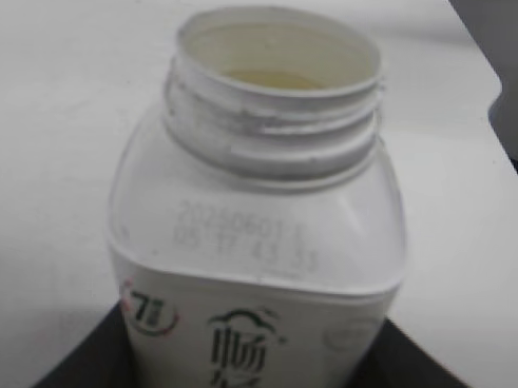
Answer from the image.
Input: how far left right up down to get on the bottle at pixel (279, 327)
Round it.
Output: 0 in right and 1 in up
